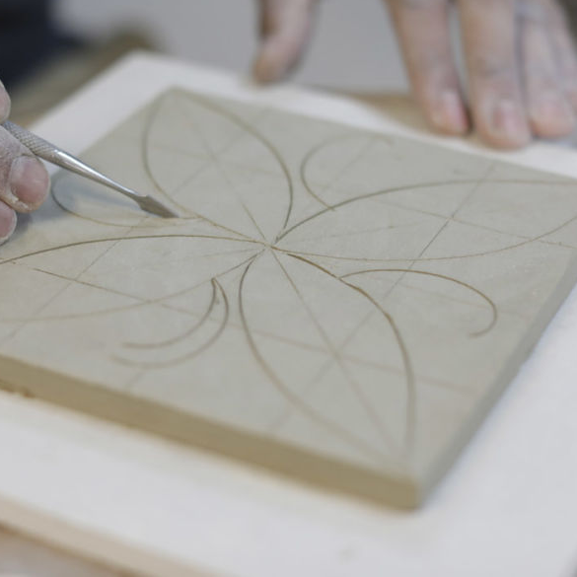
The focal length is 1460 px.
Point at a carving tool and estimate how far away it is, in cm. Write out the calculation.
Pixel: (82, 169)
Endpoints: (3, 125), (178, 215)
Size in the image = sqrt((178 - 3)^2 + (215 - 125)^2) = 197 px
Actual size: about 5.0 cm
Distance from the camera = focal length * actual size / size in the image = 1460 * 5.0 / 197 = 37.1 cm
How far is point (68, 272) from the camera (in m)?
0.35
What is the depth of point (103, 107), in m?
0.45
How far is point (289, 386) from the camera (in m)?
0.32
